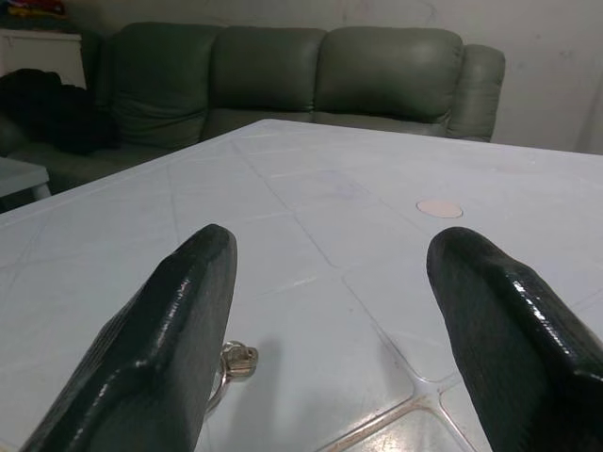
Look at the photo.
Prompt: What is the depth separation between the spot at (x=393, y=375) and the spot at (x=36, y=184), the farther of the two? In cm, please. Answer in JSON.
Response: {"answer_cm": 106.4}

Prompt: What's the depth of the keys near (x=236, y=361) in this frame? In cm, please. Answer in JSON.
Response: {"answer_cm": 20.3}

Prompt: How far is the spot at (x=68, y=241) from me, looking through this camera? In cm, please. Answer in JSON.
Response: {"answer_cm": 31.8}

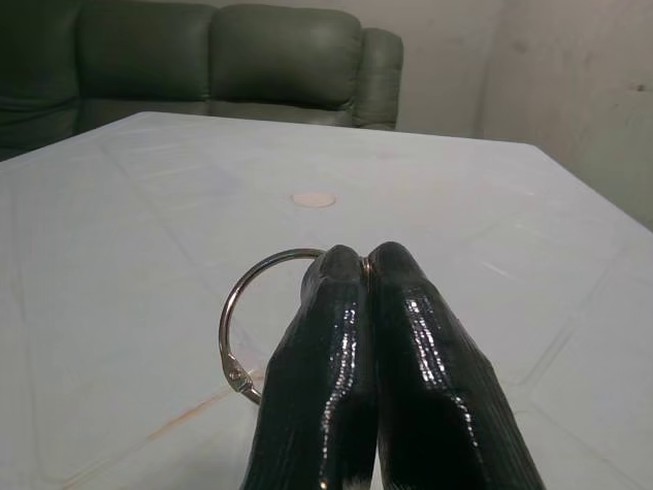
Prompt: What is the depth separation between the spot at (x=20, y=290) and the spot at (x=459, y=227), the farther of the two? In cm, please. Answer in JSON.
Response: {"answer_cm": 15.1}

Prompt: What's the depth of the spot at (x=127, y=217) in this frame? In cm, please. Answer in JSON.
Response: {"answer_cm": 39.7}

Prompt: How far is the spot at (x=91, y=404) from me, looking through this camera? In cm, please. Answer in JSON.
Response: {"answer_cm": 20.4}

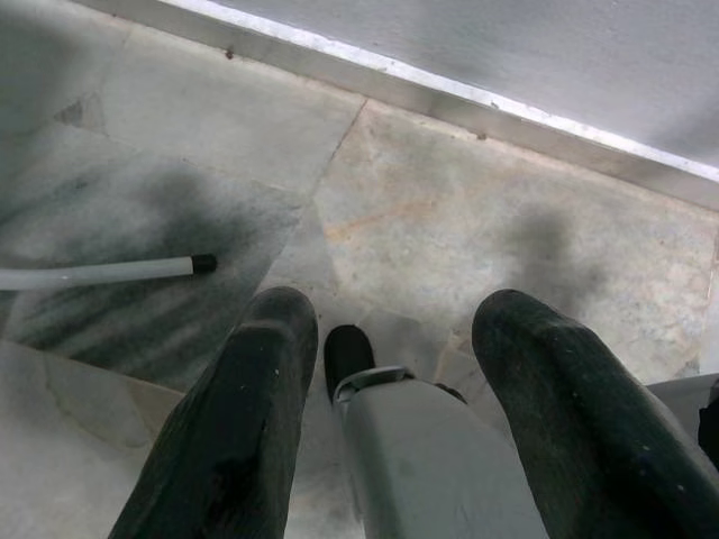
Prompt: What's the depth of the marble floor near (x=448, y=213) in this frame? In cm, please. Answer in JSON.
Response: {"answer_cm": 67.0}

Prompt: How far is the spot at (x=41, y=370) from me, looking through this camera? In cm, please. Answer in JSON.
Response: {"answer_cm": 64.4}

